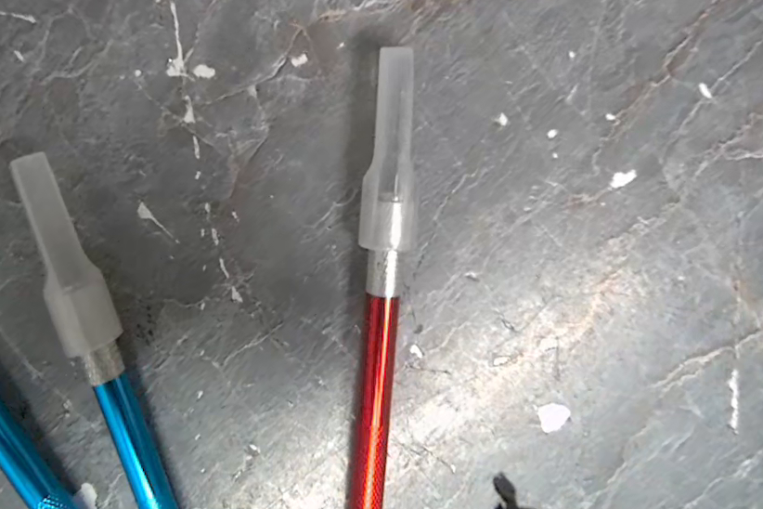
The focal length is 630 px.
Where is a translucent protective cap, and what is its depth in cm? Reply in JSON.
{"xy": [76, 293], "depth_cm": 13.2}
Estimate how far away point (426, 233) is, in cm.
14.3
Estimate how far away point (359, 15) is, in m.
0.137
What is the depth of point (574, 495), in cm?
15.1
